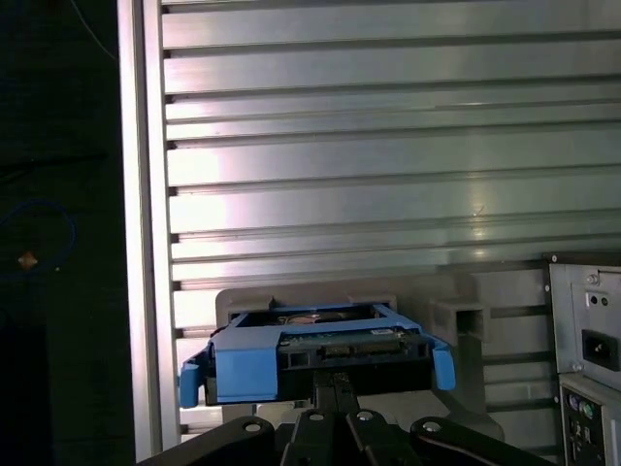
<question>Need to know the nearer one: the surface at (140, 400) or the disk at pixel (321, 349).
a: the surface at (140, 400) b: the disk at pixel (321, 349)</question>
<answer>b</answer>
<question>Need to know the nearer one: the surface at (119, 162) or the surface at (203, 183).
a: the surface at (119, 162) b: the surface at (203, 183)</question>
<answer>b</answer>
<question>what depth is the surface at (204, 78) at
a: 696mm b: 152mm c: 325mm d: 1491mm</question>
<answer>c</answer>
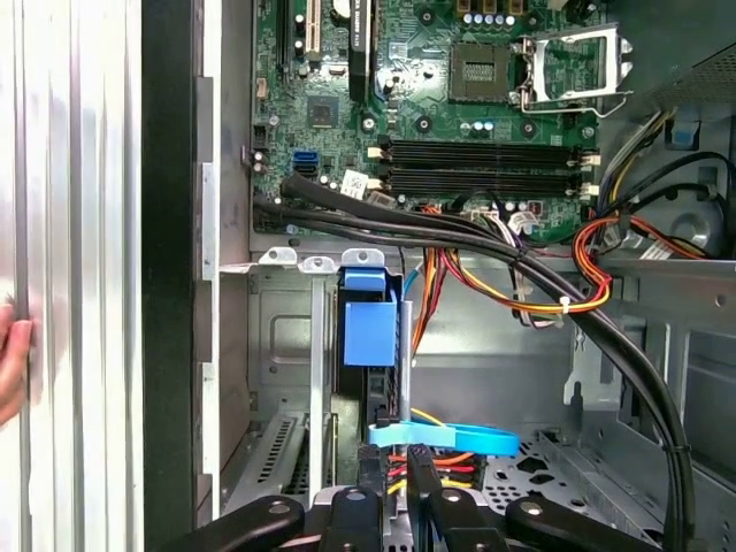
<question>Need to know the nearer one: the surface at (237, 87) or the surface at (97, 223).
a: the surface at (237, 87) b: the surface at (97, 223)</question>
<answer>a</answer>
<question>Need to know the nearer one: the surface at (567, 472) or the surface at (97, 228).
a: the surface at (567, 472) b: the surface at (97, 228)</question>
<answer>a</answer>
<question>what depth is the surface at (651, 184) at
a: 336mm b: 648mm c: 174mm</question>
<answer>a</answer>
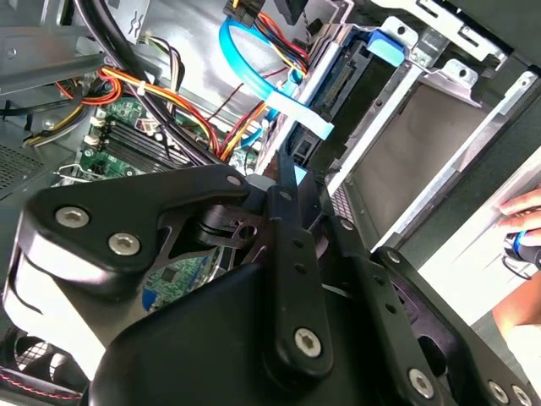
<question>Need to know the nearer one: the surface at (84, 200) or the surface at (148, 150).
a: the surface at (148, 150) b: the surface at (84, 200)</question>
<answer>b</answer>
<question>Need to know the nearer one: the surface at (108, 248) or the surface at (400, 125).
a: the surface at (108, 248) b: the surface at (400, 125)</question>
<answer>a</answer>
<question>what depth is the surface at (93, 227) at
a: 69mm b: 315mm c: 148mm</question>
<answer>a</answer>
